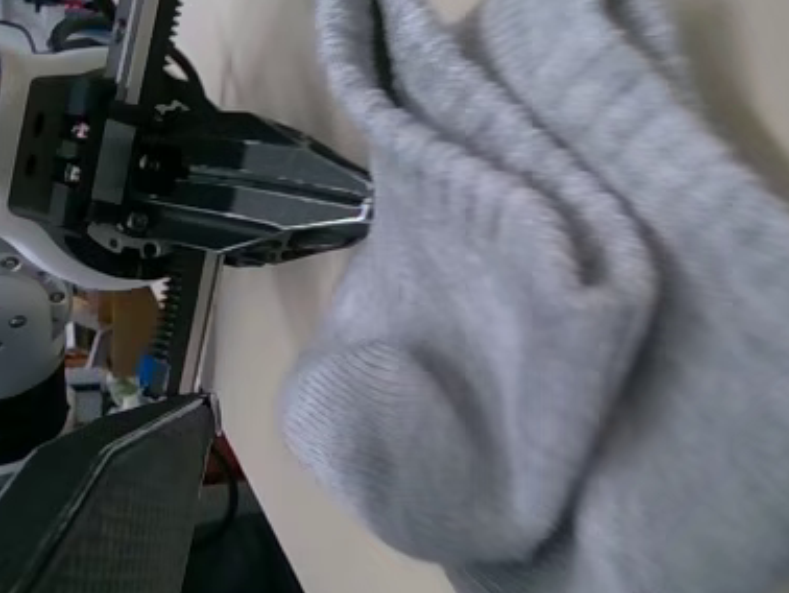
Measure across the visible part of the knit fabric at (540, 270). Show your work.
Physical span: about 6.6 cm
Opposite edges: (299, 458), (715, 135)
Span in pixels = sqrt((715 - 299)^2 + (458 - 135)^2) = 527 px
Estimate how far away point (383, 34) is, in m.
0.123
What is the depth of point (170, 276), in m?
0.209
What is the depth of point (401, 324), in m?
0.119
